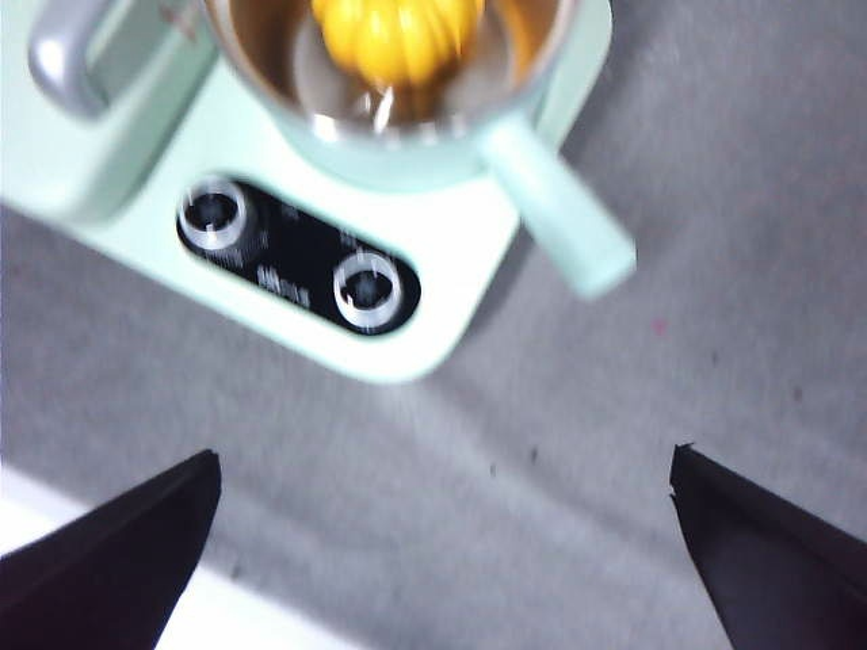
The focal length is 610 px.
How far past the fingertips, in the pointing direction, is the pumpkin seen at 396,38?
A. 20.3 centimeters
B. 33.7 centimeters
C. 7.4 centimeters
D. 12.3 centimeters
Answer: A
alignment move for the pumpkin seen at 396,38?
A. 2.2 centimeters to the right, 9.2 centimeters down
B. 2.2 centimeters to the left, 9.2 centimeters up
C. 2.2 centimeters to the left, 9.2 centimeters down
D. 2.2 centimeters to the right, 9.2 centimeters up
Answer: B
